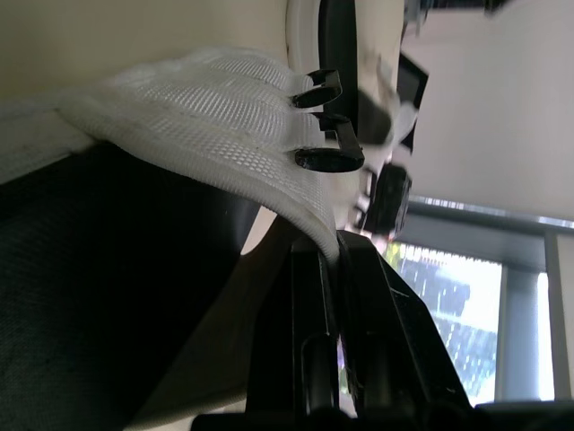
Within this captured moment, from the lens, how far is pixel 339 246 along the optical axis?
0.250 feet

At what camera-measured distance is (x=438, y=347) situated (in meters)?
0.063

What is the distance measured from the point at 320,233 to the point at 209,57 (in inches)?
3.16

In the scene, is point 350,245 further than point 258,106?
No

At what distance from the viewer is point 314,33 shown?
21.4 centimetres

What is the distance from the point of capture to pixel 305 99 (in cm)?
11.8

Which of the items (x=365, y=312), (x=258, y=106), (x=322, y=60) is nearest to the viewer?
(x=365, y=312)

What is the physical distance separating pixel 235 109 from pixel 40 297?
6.4 centimetres

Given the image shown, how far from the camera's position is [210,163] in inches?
2.58

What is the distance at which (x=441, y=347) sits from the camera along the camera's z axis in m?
0.063

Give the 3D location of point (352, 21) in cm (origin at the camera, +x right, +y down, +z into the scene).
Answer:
(4.8, -14.6, 25.1)

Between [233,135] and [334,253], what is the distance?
0.110ft

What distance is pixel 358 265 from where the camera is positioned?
0.070m

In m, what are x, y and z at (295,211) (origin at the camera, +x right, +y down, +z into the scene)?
(0.002, -0.002, 0.072)

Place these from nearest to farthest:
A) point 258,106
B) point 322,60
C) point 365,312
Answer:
point 365,312
point 258,106
point 322,60

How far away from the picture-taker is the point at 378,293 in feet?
0.212

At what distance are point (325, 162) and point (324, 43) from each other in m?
0.170

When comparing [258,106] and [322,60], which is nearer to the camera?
[258,106]

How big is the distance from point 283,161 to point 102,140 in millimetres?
39

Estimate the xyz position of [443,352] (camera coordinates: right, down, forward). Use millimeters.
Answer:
(29, 24, 63)

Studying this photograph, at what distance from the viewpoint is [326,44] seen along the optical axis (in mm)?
222

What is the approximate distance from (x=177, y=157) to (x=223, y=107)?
26 millimetres
